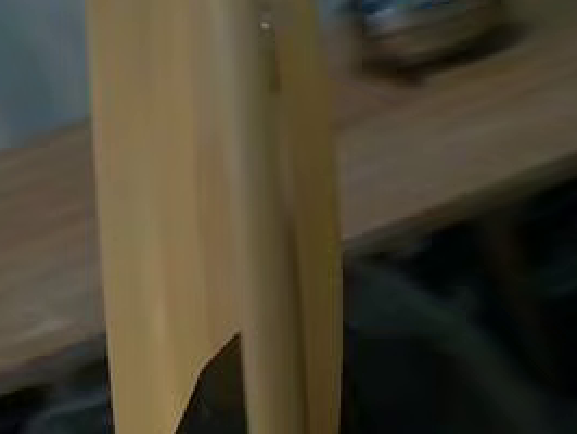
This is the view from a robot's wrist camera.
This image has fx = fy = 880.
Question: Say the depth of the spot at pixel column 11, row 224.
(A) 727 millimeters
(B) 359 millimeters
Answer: A

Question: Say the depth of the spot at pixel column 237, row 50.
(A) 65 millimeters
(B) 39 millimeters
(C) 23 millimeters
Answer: A

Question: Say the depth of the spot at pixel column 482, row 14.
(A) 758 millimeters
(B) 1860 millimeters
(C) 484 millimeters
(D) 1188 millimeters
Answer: A

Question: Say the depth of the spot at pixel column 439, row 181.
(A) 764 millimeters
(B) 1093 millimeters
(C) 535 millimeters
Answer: C

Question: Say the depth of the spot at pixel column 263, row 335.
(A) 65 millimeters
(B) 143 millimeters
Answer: A

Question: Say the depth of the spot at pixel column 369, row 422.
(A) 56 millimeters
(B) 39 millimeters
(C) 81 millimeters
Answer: C

